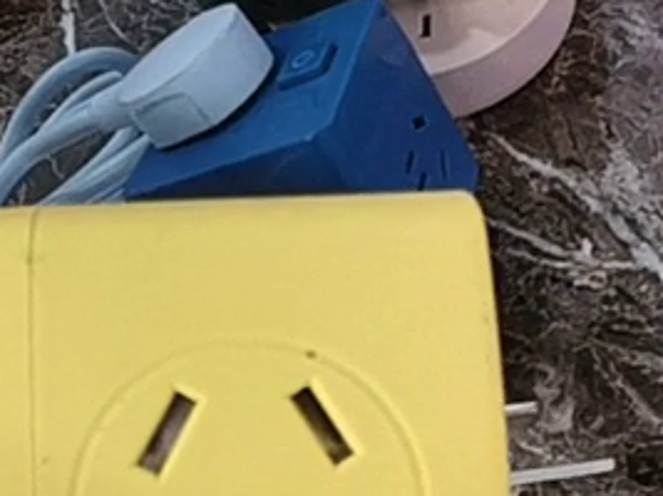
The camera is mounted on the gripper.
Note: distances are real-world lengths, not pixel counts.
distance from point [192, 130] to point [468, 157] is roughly 7.6cm
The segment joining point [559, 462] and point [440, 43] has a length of 11.7cm.
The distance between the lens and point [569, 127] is 24.4cm.
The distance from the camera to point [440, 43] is 22.9cm.
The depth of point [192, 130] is 18.8cm.
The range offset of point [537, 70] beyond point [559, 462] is 3.3cm.
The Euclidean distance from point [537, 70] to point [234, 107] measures 10.7cm.
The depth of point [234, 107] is 18.6cm.
